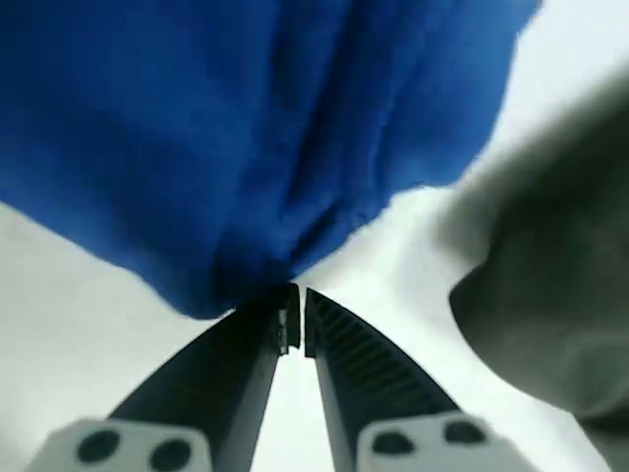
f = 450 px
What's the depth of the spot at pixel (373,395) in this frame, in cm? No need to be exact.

Approximately 9 cm

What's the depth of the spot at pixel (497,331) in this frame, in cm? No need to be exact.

Approximately 10 cm

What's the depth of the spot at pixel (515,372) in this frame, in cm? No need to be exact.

Approximately 10 cm

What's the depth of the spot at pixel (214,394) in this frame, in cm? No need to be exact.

Approximately 9 cm

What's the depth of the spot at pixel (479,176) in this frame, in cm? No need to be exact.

Approximately 11 cm

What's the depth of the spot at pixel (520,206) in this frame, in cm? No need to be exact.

Approximately 10 cm

